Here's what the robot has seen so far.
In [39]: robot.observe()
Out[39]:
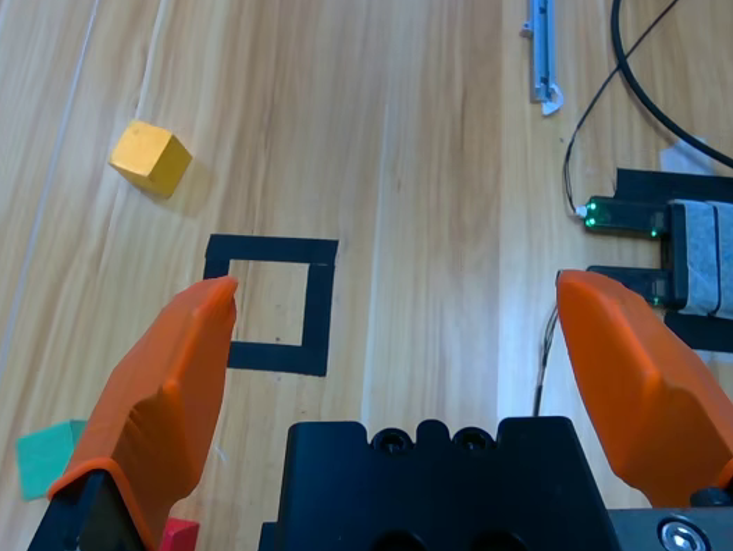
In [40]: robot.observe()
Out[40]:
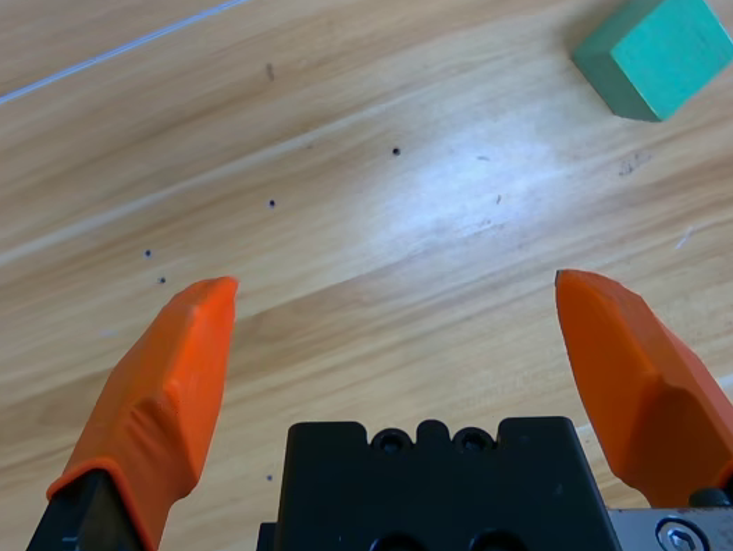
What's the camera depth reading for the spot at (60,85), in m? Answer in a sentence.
Measured from the camera, the spot at (60,85) is 0.25 m away.
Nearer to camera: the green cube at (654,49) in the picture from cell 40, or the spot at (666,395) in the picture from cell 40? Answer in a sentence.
Looking at the green cube at (654,49) in the picture from cell 40 and the spot at (666,395) in the picture from cell 40, what sits nearer the lens is the spot at (666,395) in the picture from cell 40.
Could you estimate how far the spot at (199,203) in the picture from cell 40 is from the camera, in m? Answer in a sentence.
The camera sees the spot at (199,203) in the picture from cell 40 at a depth of 0.27 m.
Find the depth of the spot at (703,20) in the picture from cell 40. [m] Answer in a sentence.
From the lens, the spot at (703,20) in the picture from cell 40 is about 0.22 m away.
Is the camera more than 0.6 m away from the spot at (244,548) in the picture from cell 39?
No
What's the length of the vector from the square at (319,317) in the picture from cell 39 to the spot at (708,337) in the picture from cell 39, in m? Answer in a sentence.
A straight line from the square at (319,317) in the picture from cell 39 to the spot at (708,337) in the picture from cell 39 would be 0.27 m long.
